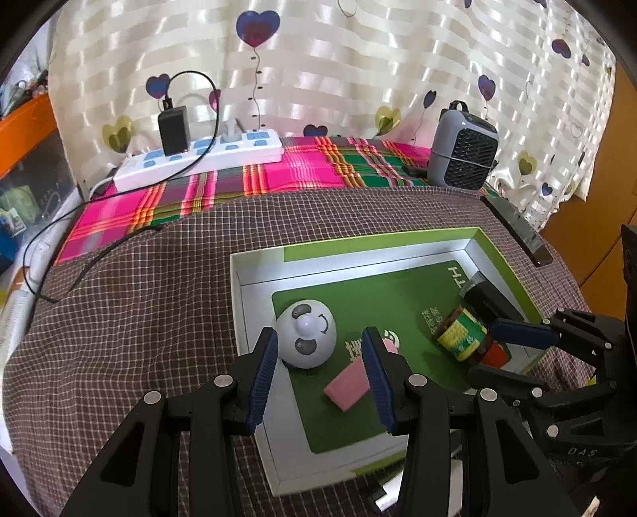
How far from point (440, 162) is point (297, 273)?
Options: 532 millimeters | 268 millimeters
268 millimeters
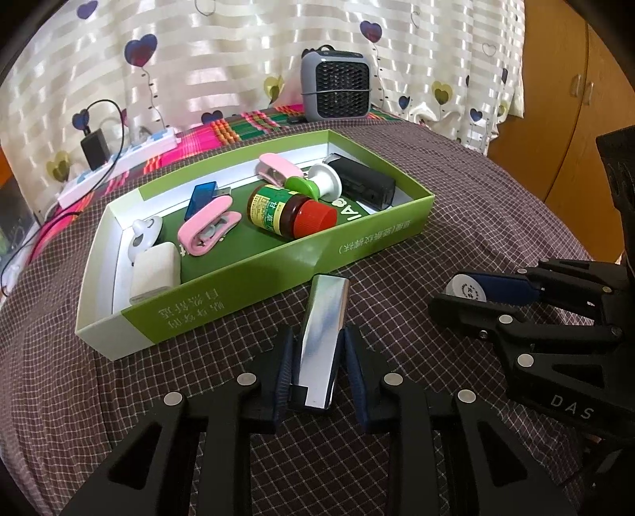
How far from point (326, 202) is point (304, 438)?
Options: 354 millimeters | 169 millimeters | 743 millimeters | 80 millimeters
169 millimeters
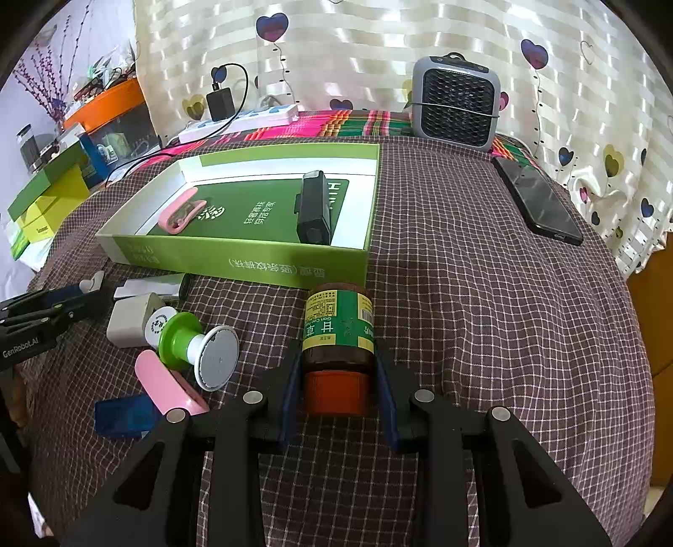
How far from point (292, 312) is point (152, 197)?
Options: 223 millimeters | 105 millimeters
223 millimeters
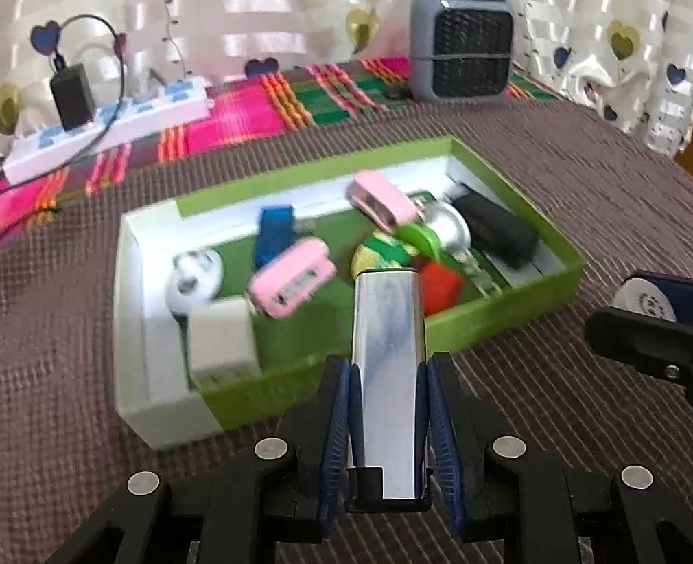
How far from point (681, 45) is point (225, 369)?
Options: 932 millimeters | 1978 millimeters
932 millimeters
